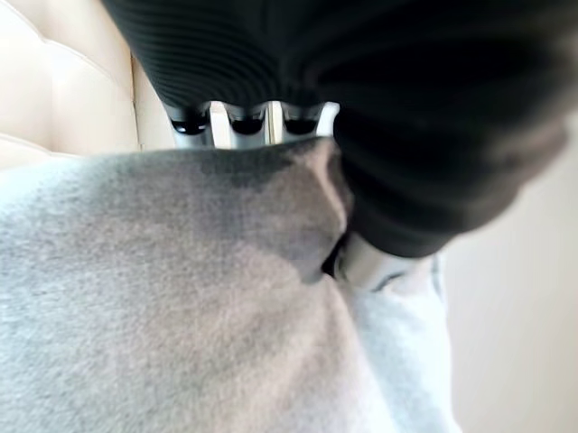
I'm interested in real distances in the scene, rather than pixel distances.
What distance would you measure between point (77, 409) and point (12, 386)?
1.9 centimetres

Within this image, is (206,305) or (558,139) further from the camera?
(206,305)

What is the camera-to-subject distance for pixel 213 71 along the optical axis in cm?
7.0

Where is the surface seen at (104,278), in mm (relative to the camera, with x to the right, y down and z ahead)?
(-60, 14, 90)

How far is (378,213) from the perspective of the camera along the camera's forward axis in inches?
2.94

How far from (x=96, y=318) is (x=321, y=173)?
0.09 meters

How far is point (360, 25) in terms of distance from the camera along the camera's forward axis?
0.152 ft

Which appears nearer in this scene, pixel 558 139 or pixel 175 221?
pixel 558 139

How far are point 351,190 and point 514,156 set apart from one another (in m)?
0.04

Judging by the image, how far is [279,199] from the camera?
0.10 metres

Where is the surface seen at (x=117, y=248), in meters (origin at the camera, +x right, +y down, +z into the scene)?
(-0.057, 0.005, 0.092)

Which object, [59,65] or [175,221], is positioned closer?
[175,221]

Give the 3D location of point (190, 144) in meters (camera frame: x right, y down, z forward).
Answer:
(-0.042, -0.035, 0.114)

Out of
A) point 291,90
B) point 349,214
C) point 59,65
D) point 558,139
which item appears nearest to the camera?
point 558,139

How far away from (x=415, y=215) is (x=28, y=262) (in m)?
0.11

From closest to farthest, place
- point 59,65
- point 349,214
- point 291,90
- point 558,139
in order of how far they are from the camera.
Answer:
1. point 558,139
2. point 291,90
3. point 349,214
4. point 59,65

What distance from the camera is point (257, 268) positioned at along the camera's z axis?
101 mm

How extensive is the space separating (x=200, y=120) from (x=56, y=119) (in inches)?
19.20

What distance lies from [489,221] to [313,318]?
0.06 m

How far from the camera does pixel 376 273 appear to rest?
0.10 meters

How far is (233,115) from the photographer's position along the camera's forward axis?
0.335 feet

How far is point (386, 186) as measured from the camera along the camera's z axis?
68mm

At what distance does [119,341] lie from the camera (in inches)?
3.39
